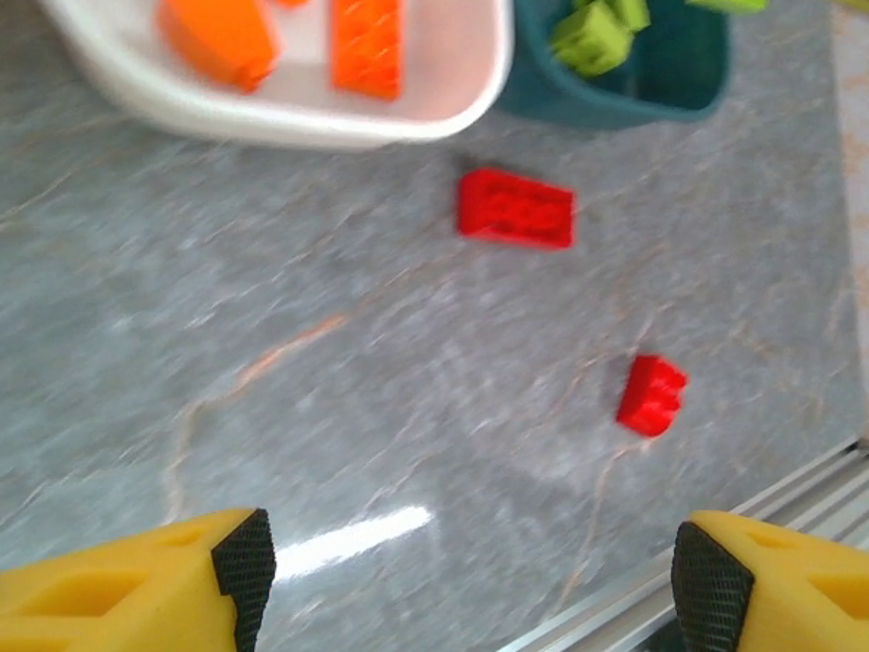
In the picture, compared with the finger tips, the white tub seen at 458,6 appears higher.
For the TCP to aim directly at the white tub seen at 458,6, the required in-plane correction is 8 mm to the left and 86 mm up.
